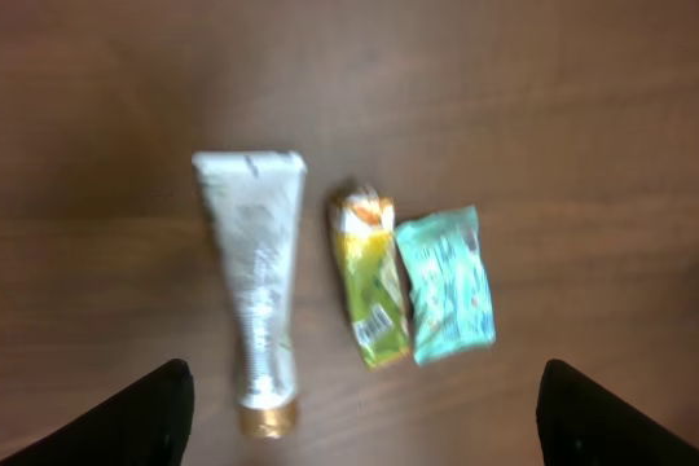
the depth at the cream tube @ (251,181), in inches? 12.0 inches.
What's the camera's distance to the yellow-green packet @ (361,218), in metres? 0.292 metres.
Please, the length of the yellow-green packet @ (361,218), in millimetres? 141 millimetres.
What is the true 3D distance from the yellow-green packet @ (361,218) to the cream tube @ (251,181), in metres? 0.085 metres.
